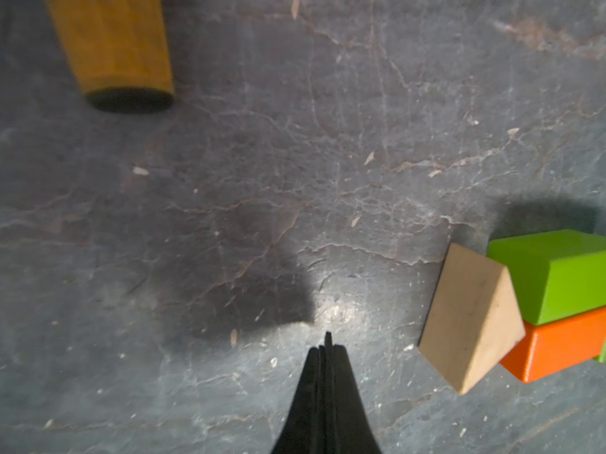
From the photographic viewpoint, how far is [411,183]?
10.8 centimetres

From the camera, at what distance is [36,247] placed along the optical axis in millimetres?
83

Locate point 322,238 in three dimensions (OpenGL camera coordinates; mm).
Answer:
(9, -4, -104)

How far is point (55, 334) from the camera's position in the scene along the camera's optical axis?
9.1cm

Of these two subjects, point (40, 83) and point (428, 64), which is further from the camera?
point (428, 64)

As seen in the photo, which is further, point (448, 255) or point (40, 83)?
point (448, 255)

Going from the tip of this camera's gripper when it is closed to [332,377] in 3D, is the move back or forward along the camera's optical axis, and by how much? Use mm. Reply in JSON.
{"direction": "back", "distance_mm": 19}

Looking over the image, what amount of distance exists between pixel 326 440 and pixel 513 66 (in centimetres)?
15.4

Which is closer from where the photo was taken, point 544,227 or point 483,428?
point 544,227

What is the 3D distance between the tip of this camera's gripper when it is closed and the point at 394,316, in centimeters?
4.7

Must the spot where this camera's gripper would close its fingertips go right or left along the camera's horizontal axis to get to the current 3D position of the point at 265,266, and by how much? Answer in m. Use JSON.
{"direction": "left", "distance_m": 0.022}

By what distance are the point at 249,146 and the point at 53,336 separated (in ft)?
0.284

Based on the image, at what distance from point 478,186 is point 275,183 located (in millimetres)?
98

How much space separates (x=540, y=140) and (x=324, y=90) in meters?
0.118

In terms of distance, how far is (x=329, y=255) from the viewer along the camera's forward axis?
0.351 feet

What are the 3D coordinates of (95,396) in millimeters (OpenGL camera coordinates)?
(-74, -57, -99)

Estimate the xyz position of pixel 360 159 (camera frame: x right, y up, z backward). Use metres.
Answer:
(0.023, 0.025, -0.100)

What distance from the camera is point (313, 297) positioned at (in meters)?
0.110

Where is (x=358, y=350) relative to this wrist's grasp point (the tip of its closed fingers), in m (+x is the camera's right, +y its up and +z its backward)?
(0.019, -0.008, -0.027)

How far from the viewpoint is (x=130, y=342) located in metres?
0.097

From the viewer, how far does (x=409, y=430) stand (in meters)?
0.147

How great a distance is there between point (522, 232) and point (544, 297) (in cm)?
4.1

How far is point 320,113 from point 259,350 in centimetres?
9.3

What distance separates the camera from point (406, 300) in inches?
4.85

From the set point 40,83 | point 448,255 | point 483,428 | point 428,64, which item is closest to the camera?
point 40,83

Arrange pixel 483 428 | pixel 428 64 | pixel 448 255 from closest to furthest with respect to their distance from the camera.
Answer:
pixel 428 64 < pixel 448 255 < pixel 483 428

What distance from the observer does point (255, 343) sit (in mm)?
109
